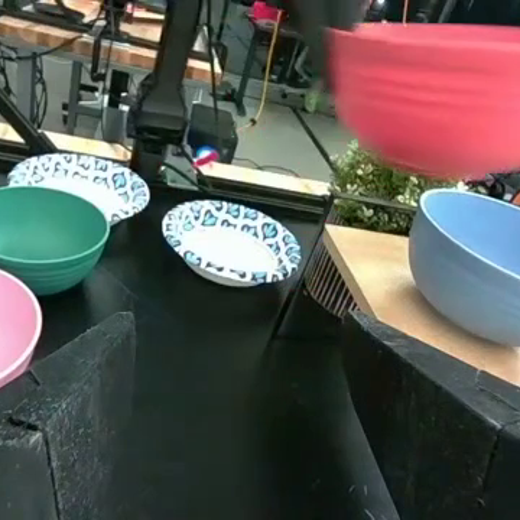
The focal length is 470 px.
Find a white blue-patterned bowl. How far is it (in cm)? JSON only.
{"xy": [239, 247], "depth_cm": 70.3}
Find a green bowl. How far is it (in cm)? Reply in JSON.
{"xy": [32, 230], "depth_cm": 57.7}
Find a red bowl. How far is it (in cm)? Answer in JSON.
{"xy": [454, 101], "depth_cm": 21.0}
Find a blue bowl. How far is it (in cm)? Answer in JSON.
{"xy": [514, 276], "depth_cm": 28.7}
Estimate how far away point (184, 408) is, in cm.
43.7
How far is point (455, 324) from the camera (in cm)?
34.8
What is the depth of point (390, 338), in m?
0.091
